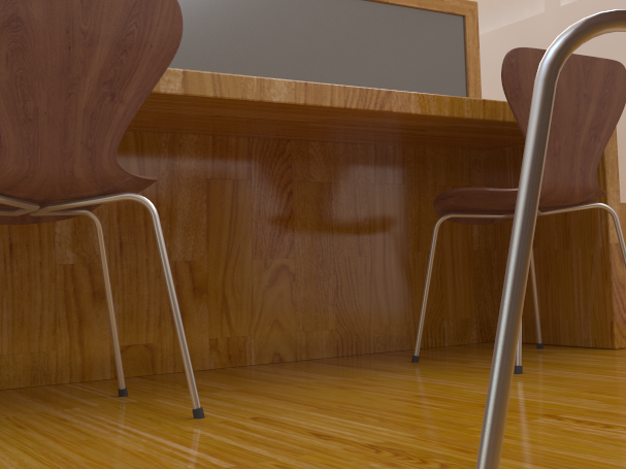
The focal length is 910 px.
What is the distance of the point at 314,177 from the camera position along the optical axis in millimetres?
2364

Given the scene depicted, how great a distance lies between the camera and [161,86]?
1.69m

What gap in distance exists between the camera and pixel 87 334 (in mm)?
2060

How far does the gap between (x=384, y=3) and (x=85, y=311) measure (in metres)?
1.19

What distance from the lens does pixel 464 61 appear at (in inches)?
106

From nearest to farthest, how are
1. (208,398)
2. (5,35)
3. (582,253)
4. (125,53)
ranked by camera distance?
(5,35) → (125,53) → (208,398) → (582,253)

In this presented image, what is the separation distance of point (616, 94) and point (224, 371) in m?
1.11

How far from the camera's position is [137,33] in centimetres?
145

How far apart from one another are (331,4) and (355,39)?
11 centimetres

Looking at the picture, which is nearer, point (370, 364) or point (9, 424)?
point (9, 424)

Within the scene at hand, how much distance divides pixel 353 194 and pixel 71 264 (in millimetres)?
752

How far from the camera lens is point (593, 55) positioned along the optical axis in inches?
130

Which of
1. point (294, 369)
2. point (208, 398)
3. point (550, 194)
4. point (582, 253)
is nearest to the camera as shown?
point (208, 398)

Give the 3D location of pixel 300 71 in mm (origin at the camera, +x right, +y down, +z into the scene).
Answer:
(-32, -431, 2413)

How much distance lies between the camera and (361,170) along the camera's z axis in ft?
8.00

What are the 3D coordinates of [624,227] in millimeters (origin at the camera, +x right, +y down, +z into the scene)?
(1044, -23, 2999)

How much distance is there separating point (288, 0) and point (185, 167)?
0.56 meters

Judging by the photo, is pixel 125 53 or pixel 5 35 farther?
pixel 125 53

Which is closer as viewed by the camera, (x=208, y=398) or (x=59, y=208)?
(x=59, y=208)

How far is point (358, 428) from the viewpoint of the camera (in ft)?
4.28

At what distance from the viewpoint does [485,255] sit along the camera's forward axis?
2.64 meters

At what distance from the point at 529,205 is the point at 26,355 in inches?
66.8

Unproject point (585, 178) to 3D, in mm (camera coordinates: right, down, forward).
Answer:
(617, -126, 2030)
